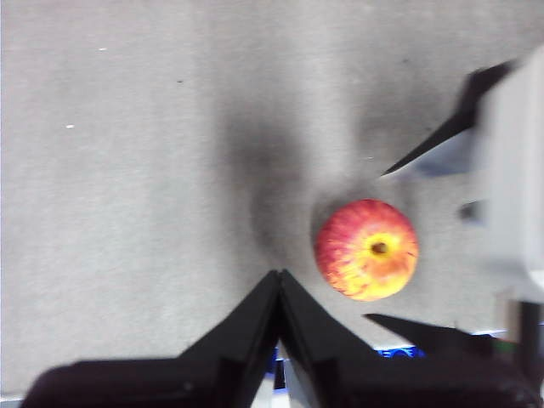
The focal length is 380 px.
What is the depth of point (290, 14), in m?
0.382
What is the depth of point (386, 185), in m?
0.351
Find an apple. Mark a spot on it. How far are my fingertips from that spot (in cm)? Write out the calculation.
Where the fingertips would meet: pixel (281, 297), depth ≈ 12.3 cm
Apple: pixel (367, 251), depth ≈ 29.2 cm
Ahead = object depth - fingertip depth = 29.2 - 12.3 = 16.9 cm
Right of the fingertips ≈ 6.7 cm
Down from the fingertips ≈ 0.6 cm
Straight-line distance = sqrt(ahead^2 + right^2 + down^2) = sqrt(16.9^2 + 6.7^2 + 0.6^2) = 18.2 cm
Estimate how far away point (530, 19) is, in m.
0.390
